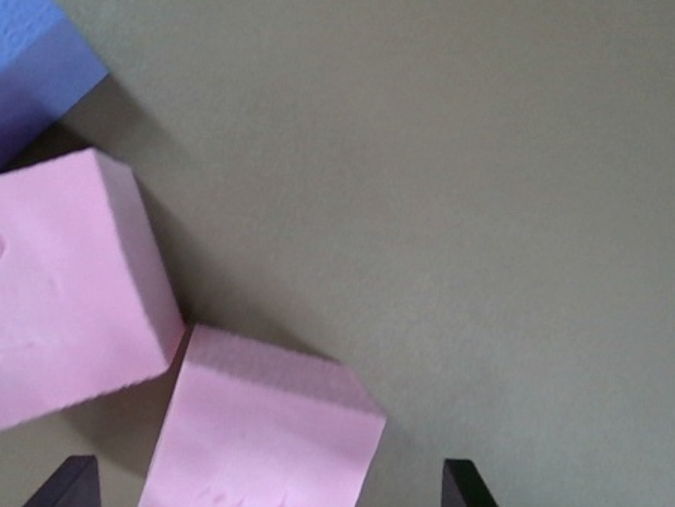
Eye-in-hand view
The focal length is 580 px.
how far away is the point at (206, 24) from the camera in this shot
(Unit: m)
0.208 meters
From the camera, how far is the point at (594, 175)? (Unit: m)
0.238 meters
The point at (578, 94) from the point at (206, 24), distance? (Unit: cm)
14.5 centimeters
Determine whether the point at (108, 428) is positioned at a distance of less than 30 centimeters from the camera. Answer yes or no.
Yes
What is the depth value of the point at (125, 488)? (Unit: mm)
211 millimeters
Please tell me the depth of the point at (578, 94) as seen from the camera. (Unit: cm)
23.5 centimeters
